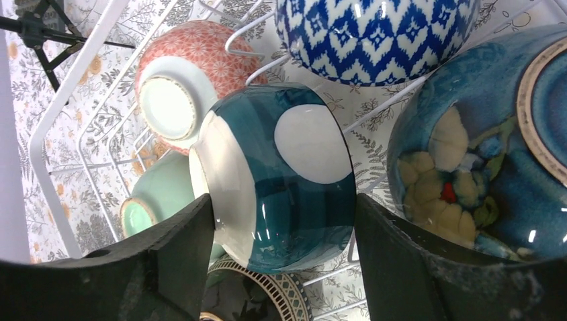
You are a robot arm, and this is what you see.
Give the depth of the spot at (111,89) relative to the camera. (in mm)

approximately 356 mm

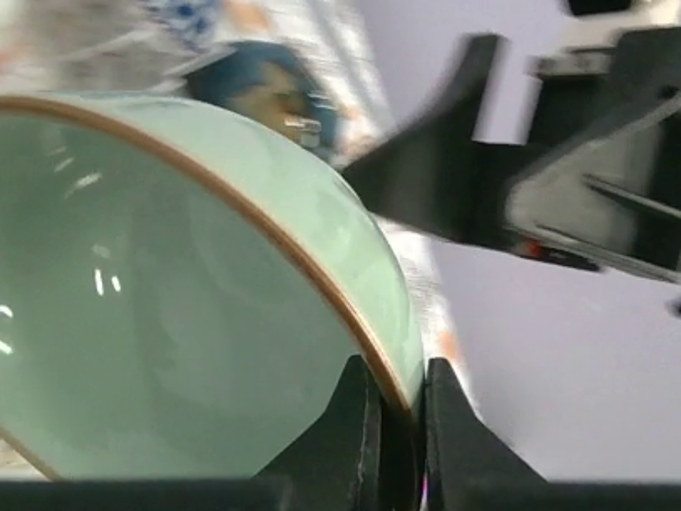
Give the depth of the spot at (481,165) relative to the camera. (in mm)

approximately 334 mm

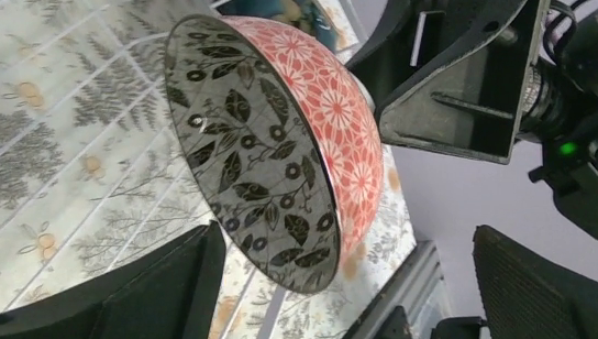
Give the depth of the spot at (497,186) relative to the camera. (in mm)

approximately 783 mm

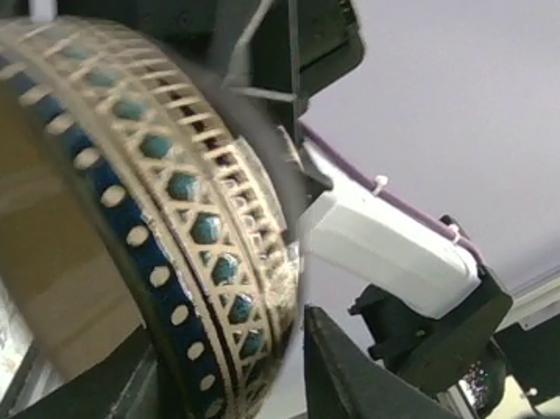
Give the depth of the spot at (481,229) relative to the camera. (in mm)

approximately 883 mm

